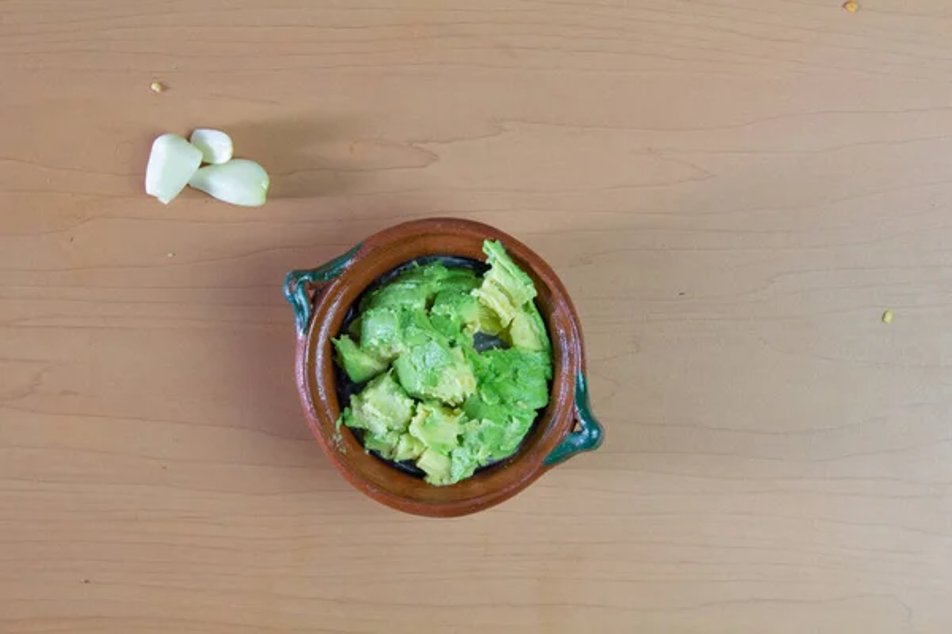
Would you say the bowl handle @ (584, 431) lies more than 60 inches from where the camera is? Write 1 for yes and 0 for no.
0
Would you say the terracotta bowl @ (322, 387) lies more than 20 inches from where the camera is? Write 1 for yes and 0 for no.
1
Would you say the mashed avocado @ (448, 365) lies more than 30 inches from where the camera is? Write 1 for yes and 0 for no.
0
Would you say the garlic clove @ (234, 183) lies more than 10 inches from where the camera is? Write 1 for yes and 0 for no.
1
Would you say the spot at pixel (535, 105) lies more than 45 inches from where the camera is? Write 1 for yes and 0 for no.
0
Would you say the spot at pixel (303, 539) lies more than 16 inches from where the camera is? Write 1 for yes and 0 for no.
1
